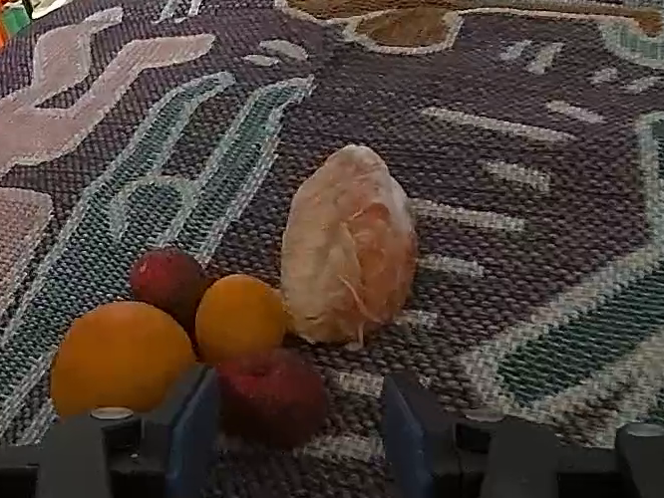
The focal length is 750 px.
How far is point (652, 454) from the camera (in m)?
0.080
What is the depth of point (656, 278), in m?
0.177
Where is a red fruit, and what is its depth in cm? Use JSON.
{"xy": [166, 281], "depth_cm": 19.1}
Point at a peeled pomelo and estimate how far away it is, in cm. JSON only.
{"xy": [349, 259], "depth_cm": 19.0}
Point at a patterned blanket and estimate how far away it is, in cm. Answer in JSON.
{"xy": [573, 105], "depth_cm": 24.4}
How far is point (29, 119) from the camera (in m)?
0.336
